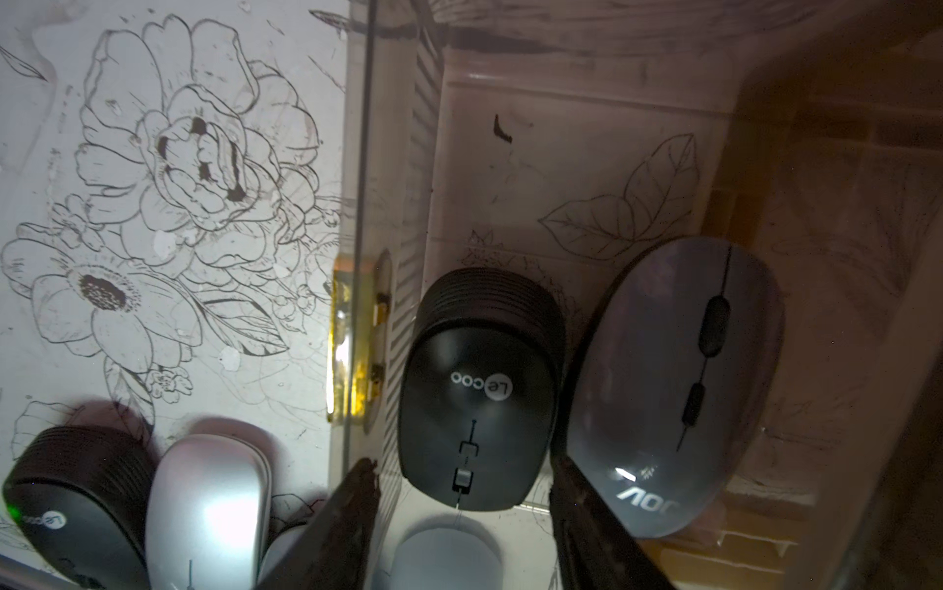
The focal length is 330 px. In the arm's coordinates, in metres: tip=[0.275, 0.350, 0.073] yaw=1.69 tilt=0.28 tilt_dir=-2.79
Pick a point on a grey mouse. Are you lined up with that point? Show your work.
Grey mouse: pixel (673, 367)
Spot straight below the gripper: (468, 441)
Offset right in the image ≈ 0.065 m
Offset up in the image ≈ 0.025 m
Image right, in the arm's axes = (cos(yaw), sin(yaw)) = (cos(1.69), sin(1.69)) = (-0.119, 0.993)
Image up, in the arm's axes = (-sin(yaw), cos(yaw)) = (-0.993, -0.119)
Move = offset right × image right + offset up × image up = 0.065 × (-0.119, 0.993) + 0.025 × (-0.993, -0.119) = (-0.033, 0.062) m
Target = tip + move = (0.275, 0.350) + (-0.033, 0.062) = (0.242, 0.412) m
Length of the move = √((-0.033)² + 0.062²) = 0.070 m
Lined up (within 0.02 m)? 0.070 ≥ 0.02, so no
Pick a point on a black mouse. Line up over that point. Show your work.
Black mouse: pixel (479, 390)
Spot straight below the gripper: (468, 441)
Offset right in the image ≈ 0.004 m
Offset up in the image ≈ 0.017 m
Image right, in the arm's axes = (cos(yaw), sin(yaw)) = (cos(1.69), sin(1.69)) = (-0.119, 0.993)
Image up, in the arm's axes = (-sin(yaw), cos(yaw)) = (-0.993, -0.119)
Move = offset right × image right + offset up × image up = 0.004 × (-0.119, 0.993) + 0.017 × (-0.993, -0.119) = (-0.017, 0.002) m
Target = tip + move = (0.275, 0.350) + (-0.017, 0.002) = (0.258, 0.352) m
Length of the move = √((-0.017)² + 0.002²) = 0.017 m
Lined up to begin with (within 0.02 m)? 0.017 < 0.02, so yes
